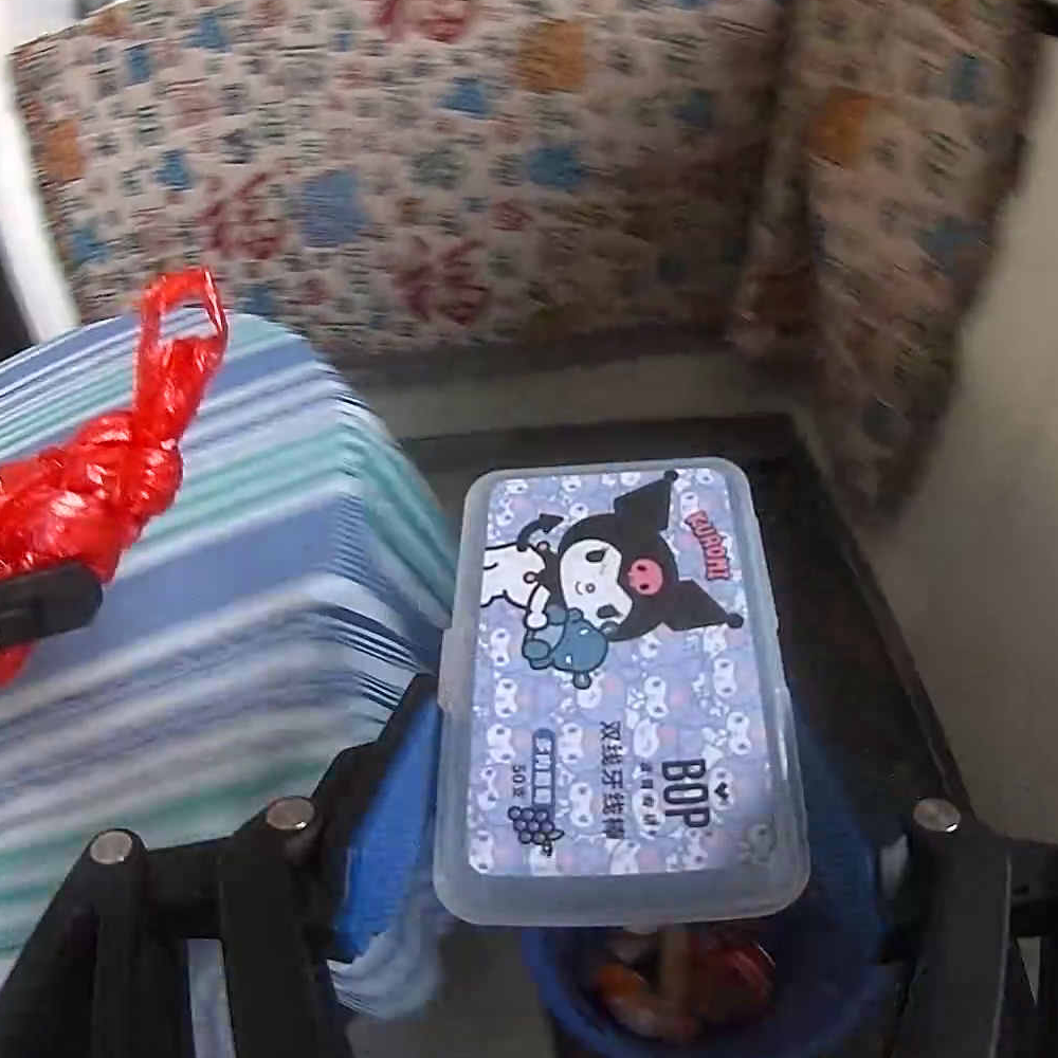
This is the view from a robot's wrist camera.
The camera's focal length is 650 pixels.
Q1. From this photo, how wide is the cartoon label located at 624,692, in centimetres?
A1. 4.8

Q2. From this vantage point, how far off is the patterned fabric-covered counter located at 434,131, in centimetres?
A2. 61.6

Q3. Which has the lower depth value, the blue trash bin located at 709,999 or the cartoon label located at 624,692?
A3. cartoon label

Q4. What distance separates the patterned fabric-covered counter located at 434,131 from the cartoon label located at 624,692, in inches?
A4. 27.9

